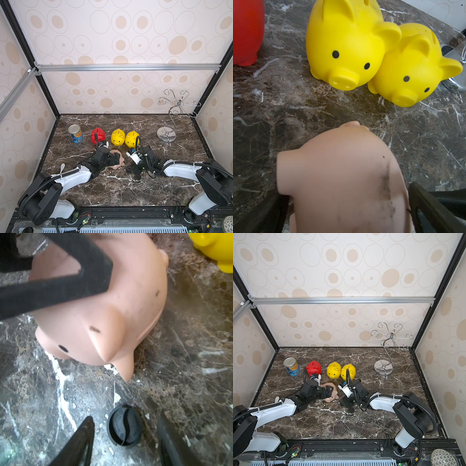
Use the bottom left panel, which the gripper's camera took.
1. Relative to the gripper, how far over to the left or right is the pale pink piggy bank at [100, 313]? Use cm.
Left: 1.4 centimetres.
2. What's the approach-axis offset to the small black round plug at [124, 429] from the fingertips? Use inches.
0.9 inches.
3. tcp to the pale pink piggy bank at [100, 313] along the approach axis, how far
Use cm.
1.0 centimetres.
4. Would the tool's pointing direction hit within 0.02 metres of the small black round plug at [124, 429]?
Nope.
